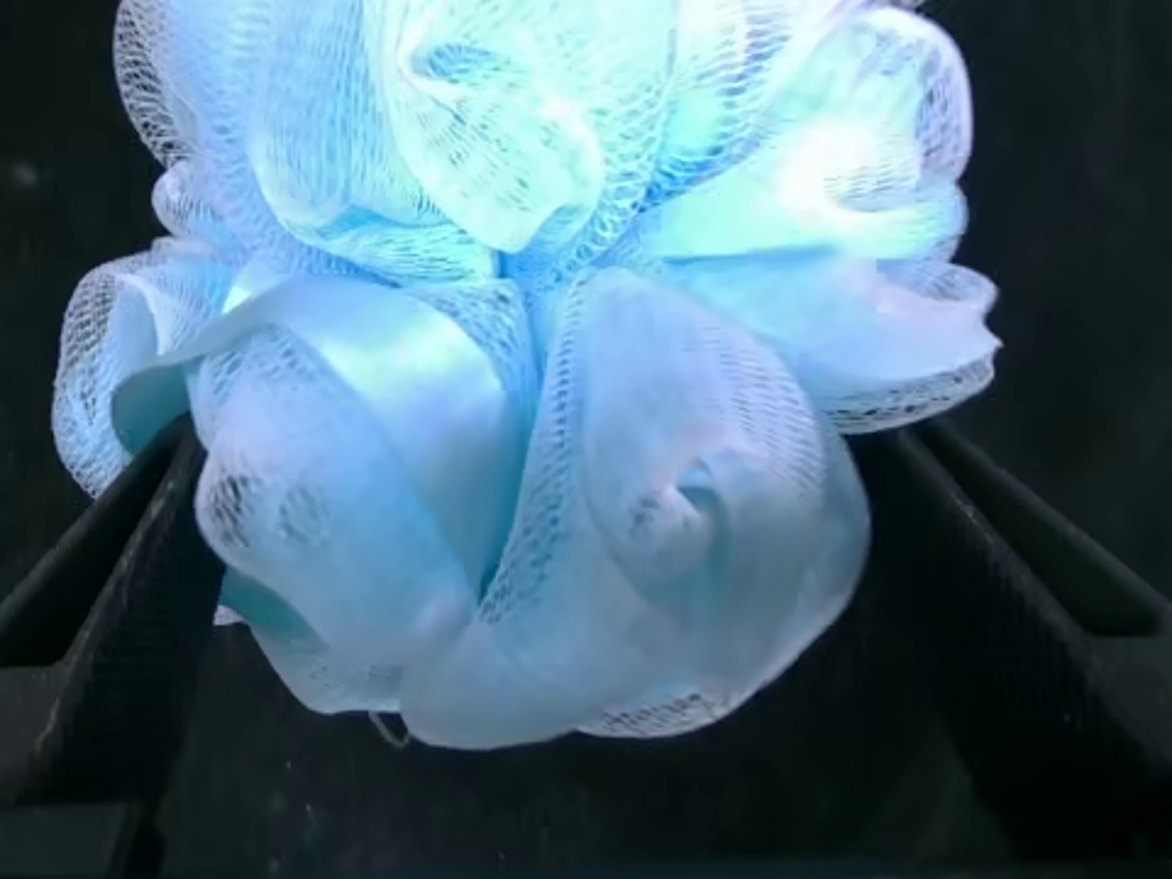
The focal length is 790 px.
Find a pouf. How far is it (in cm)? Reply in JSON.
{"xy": [513, 365], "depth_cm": 8.2}
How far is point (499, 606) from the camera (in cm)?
8.1
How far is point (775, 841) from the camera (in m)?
0.185
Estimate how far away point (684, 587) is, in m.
0.076
